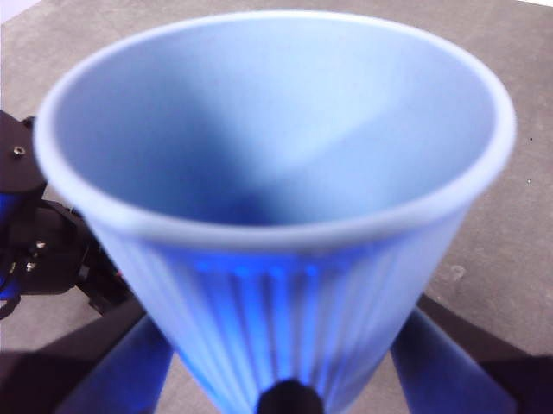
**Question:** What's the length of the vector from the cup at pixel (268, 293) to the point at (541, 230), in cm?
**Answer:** 39.0

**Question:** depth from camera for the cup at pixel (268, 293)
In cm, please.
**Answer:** 5.8

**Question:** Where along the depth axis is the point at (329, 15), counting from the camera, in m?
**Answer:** 0.099

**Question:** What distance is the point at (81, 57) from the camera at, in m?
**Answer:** 0.566

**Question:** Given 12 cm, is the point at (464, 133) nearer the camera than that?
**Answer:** Yes

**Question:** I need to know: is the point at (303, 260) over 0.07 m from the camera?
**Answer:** No

